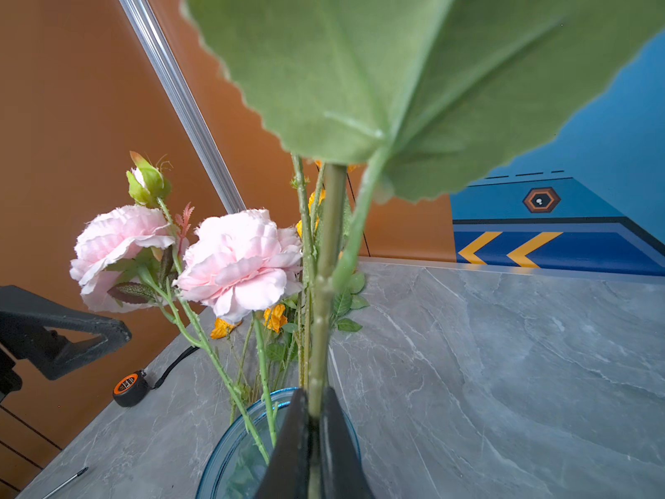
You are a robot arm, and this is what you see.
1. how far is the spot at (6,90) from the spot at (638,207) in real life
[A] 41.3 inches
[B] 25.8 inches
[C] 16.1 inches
A
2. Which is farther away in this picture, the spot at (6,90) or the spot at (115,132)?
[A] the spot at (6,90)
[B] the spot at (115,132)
B
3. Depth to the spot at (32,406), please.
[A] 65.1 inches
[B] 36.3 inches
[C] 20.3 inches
C
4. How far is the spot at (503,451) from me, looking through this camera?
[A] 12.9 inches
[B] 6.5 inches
A
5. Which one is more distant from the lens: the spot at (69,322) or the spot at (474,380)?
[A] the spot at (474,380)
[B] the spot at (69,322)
A
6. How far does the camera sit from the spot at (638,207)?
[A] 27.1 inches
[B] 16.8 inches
B
